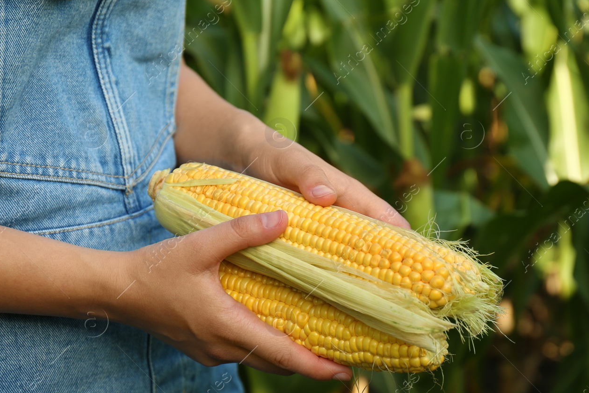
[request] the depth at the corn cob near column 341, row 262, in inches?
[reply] 16.8 in
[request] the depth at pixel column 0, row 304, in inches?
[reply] 15.0 in
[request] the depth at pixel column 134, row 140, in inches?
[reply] 17.9 in
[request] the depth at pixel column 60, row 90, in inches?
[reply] 16.0 in
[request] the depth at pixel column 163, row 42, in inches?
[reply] 18.7 in
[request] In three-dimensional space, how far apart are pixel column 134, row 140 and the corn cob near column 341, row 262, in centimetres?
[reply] 16.1 cm
